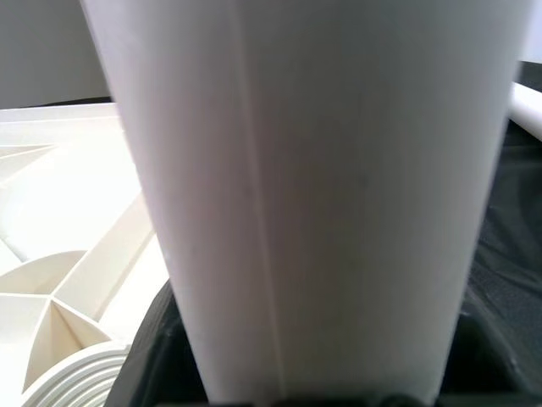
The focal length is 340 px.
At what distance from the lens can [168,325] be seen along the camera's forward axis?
63 millimetres

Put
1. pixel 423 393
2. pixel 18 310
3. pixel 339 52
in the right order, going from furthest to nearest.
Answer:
pixel 18 310
pixel 423 393
pixel 339 52

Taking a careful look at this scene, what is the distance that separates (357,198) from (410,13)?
0.071ft

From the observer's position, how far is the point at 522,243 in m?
0.188

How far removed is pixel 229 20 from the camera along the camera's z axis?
0.038m

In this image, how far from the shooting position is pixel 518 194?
229mm

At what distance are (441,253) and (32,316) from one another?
0.145 meters

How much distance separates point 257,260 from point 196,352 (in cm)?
2.7

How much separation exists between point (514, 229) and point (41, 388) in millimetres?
237

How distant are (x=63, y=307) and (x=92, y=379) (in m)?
0.044

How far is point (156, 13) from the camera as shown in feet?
0.128

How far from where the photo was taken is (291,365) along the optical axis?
0.192ft

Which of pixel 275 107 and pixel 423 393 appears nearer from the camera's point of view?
pixel 275 107

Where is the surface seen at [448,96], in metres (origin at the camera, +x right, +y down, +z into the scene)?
(0.022, -0.012, 0.041)

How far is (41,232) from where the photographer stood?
0.221 m

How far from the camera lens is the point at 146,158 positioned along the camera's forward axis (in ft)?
0.162

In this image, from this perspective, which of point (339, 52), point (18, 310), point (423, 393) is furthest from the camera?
point (18, 310)

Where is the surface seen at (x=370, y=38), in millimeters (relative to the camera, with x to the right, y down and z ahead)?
(11, -18, 37)

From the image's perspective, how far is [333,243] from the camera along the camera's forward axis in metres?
0.047

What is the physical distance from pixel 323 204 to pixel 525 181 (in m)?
0.265

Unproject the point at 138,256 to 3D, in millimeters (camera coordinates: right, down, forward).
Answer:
(-64, 29, 168)

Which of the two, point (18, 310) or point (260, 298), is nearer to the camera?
point (260, 298)
